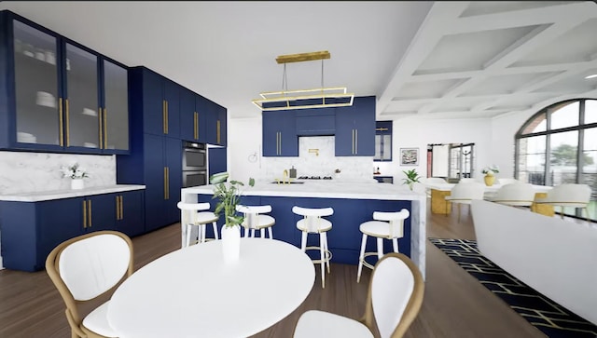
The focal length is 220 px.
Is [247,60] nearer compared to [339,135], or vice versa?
[247,60]

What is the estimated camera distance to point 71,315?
1070mm

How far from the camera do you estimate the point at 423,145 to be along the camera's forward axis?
705cm

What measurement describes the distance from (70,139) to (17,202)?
82cm

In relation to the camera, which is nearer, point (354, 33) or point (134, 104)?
point (354, 33)

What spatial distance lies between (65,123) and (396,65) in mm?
4279

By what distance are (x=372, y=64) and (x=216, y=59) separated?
2.16 meters

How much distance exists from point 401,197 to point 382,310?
1416 millimetres

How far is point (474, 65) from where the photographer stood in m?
2.86

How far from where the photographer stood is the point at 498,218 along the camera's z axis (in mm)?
2219

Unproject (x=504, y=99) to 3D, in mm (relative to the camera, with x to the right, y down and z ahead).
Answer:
(4194, -1427, 4453)

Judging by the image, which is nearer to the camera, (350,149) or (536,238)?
(536,238)

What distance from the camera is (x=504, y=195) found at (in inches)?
159

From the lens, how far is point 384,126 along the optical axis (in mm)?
7098

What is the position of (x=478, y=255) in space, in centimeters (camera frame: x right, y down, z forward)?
(232, 112, 282)

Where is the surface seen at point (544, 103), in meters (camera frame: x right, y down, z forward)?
(5.21, -1.38, 4.63)

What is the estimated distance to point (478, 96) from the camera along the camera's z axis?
4.21 meters

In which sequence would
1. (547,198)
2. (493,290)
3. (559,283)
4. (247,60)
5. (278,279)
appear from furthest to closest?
(547,198)
(247,60)
(493,290)
(559,283)
(278,279)

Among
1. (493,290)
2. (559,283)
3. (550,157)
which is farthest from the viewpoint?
(550,157)

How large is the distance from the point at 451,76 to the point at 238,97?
3.75 m

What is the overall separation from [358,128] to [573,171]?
3716 millimetres

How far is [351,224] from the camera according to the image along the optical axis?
8.35ft

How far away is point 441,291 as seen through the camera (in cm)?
206
